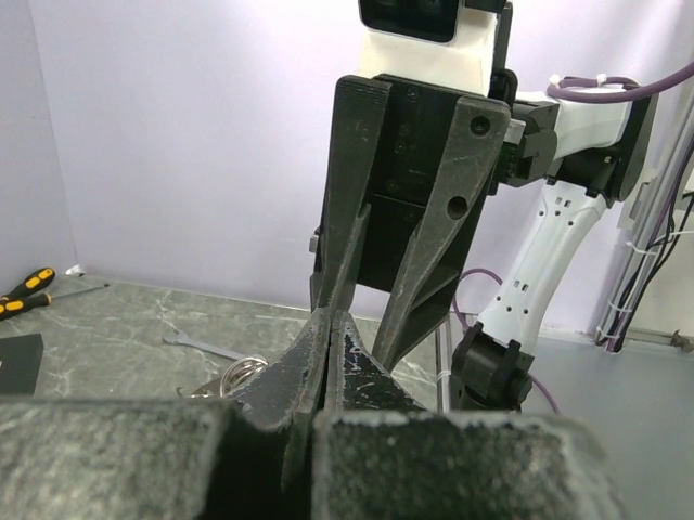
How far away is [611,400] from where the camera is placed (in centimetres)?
68.0

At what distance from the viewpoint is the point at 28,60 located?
75.5 centimetres

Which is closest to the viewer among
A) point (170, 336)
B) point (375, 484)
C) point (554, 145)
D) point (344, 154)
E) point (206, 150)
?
point (375, 484)

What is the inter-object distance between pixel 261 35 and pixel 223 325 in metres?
0.462

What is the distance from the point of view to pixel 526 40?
0.676 metres

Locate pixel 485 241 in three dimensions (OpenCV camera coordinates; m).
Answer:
(0.238, -0.033, 0.804)

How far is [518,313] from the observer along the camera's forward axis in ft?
1.700

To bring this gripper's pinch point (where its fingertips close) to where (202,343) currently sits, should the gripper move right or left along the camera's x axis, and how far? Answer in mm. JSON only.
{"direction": "left", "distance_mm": 220}

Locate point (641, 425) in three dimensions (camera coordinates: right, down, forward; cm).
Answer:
(41.0, 23.0, 63.8)

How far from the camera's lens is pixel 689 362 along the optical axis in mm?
785

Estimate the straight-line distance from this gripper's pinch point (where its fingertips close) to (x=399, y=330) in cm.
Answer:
3.4

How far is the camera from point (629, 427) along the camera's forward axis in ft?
2.077

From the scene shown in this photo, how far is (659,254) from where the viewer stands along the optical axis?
72.6cm

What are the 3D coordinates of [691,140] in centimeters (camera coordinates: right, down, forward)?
(49.6, -17.3, 66.0)

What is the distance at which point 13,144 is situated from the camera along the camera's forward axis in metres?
0.750

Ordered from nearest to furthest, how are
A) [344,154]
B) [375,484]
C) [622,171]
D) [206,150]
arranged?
[375,484] < [344,154] < [622,171] < [206,150]

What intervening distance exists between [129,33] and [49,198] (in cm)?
32.8

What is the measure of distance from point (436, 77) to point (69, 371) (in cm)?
66.0

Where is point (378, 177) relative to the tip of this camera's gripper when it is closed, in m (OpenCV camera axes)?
(0.017, -0.053, 0.047)

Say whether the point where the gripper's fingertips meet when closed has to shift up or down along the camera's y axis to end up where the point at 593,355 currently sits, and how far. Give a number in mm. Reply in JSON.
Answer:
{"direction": "down", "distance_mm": 144}

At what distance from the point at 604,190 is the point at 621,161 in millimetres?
32

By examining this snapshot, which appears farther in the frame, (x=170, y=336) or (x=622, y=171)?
(x=170, y=336)

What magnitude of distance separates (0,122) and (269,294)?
507 millimetres

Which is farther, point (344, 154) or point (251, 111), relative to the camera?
point (251, 111)

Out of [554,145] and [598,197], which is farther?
[598,197]

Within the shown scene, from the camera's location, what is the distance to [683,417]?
2.157 ft

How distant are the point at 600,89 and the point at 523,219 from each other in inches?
13.45
